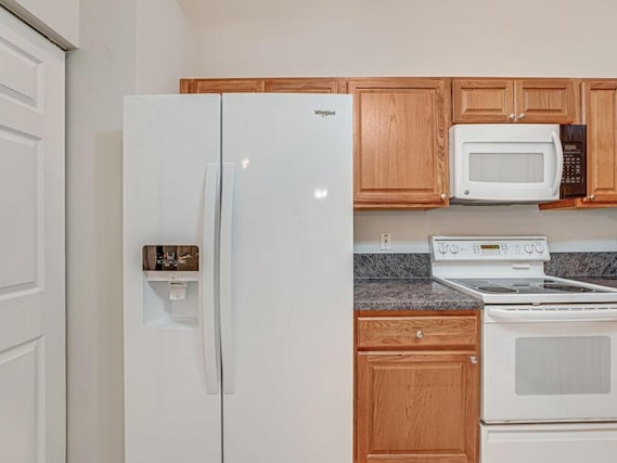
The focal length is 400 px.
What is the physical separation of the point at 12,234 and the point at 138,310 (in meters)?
0.50

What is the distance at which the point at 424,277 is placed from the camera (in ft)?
8.04

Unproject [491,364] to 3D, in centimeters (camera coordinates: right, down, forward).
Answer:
(80, 58, 174)

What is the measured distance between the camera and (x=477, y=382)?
1.75 m

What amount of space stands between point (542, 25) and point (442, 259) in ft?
5.24

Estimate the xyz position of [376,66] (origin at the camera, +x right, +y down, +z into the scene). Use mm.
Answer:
(423, -1021, 2474)

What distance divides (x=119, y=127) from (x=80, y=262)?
1.96 feet

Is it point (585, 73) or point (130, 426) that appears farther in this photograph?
point (585, 73)

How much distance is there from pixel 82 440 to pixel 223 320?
86 cm

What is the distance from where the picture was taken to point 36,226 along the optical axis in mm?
1529

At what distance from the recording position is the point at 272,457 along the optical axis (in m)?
1.57

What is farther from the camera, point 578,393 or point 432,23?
point 432,23

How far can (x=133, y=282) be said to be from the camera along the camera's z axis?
1559 mm

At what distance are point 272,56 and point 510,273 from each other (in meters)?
1.97

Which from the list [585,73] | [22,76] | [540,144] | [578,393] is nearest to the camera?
[22,76]

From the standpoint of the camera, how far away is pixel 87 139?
5.56ft

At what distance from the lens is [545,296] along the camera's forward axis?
1.76 m

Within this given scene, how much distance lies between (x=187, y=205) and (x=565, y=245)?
2.29 m

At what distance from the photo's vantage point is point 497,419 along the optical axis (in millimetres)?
1737

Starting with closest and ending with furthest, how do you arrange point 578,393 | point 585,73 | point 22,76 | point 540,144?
point 22,76, point 578,393, point 540,144, point 585,73

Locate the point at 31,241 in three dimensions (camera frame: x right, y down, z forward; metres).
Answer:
(-1.04, 0.04, 1.51)

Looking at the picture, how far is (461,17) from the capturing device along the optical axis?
2.49 metres
